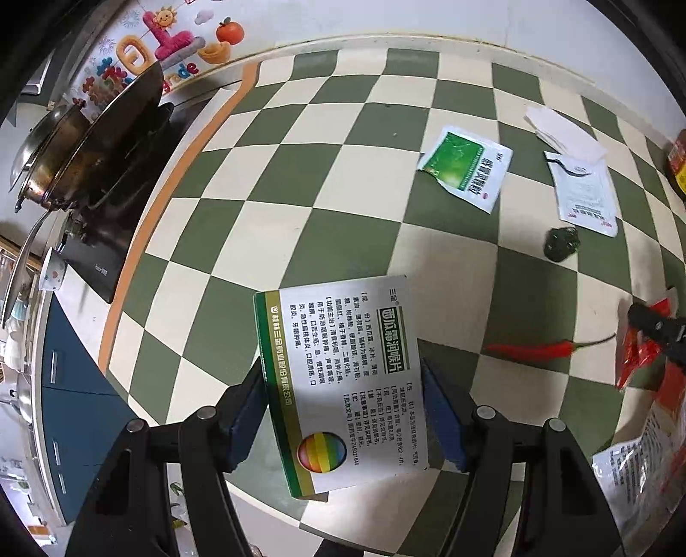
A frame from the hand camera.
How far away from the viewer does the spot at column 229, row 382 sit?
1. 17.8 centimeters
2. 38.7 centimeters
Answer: 1. 17.8 centimeters
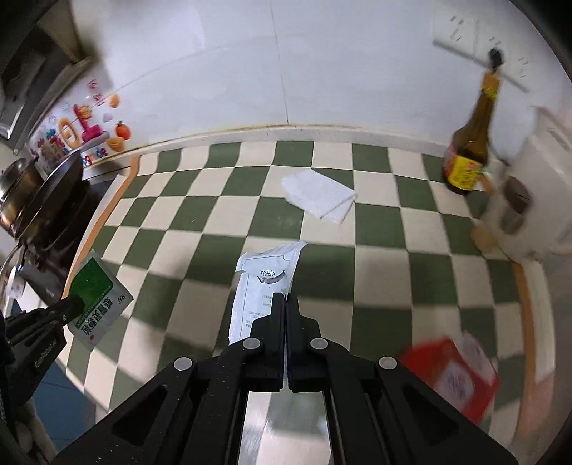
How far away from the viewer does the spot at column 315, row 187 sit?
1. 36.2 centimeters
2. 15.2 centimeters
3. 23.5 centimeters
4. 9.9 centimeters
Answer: 1. 36.2 centimeters
